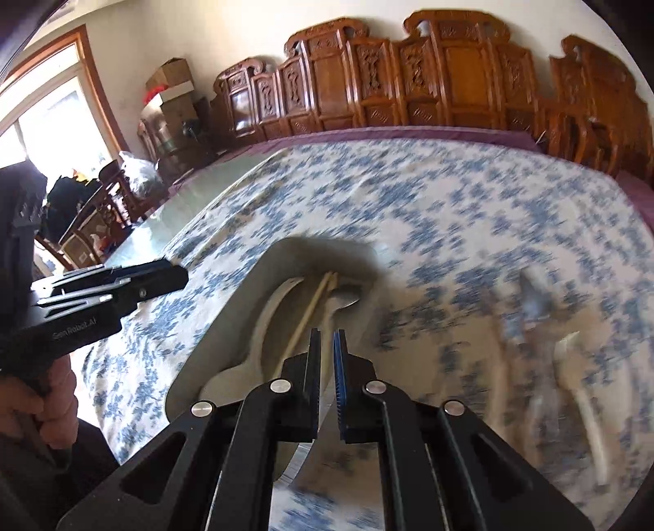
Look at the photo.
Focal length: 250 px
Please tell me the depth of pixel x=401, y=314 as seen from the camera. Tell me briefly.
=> From the lens, pixel x=401, y=314 is about 22.2 centimetres away.
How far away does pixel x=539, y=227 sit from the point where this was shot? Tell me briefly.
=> Pixel x=539, y=227 is at a depth of 24.2 centimetres.
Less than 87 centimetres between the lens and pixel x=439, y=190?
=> Yep
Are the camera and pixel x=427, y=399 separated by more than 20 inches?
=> Nope
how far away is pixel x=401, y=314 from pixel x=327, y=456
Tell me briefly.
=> In the real scene, pixel x=327, y=456 and pixel x=401, y=314 are separated by 13.9 centimetres, point to point.
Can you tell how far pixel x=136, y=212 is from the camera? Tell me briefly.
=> Pixel x=136, y=212 is at a depth of 118.2 centimetres.
